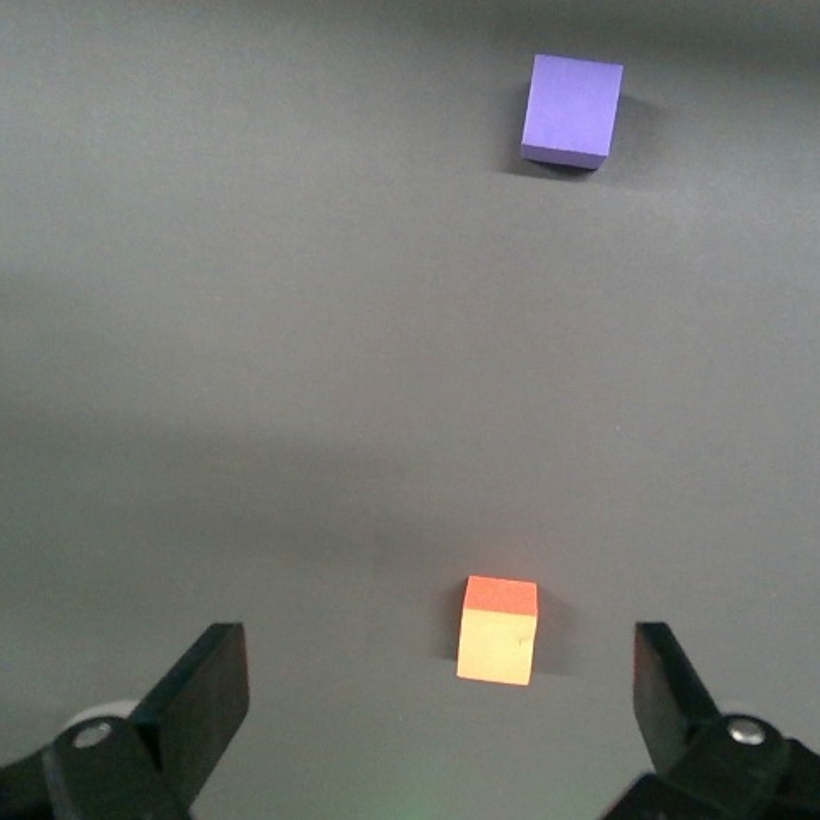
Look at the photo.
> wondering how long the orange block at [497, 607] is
8.2 centimetres.
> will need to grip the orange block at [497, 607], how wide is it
5.8 centimetres.
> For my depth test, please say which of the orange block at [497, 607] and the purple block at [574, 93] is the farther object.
The orange block.
